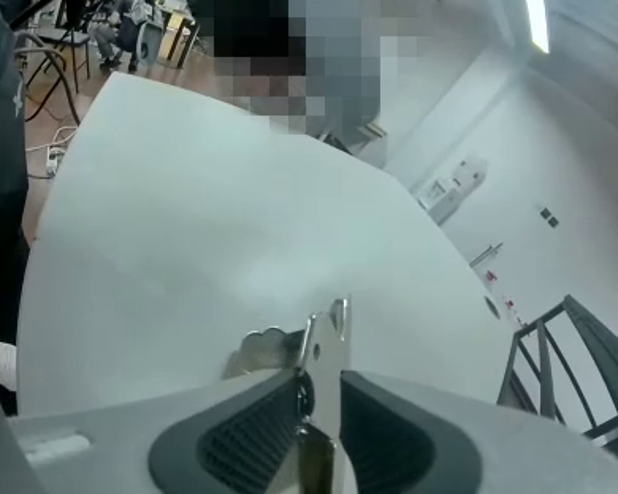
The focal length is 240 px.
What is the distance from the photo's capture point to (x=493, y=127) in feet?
7.858

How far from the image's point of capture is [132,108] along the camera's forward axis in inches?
10.23

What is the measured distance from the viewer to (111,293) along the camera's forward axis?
0.417ft

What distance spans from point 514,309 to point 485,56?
3.390 meters

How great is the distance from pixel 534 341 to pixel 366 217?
2.985 meters

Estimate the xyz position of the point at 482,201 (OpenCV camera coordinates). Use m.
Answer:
(2.162, -0.571, 2.556)

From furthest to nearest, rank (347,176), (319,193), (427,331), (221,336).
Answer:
1. (347,176)
2. (319,193)
3. (427,331)
4. (221,336)

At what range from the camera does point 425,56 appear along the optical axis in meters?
2.951

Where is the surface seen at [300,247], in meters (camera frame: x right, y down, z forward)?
(-0.010, 0.001, 0.263)

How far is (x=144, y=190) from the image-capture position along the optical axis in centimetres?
19.3

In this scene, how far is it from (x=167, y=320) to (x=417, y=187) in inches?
140.38

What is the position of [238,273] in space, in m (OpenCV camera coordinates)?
(-0.059, 0.022, 0.195)

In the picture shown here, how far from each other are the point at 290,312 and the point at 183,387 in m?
0.101

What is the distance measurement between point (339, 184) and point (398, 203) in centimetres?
22.7

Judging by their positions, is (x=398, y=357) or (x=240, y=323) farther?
(x=398, y=357)

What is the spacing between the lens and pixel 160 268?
159mm

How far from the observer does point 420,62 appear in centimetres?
301.8

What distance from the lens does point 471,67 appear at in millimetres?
2459

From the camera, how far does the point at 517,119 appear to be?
2.152 meters

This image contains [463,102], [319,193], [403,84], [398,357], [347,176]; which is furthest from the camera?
[403,84]

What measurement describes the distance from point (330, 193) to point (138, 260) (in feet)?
1.022

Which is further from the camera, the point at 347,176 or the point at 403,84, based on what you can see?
the point at 403,84

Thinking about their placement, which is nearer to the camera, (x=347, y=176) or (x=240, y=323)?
(x=240, y=323)
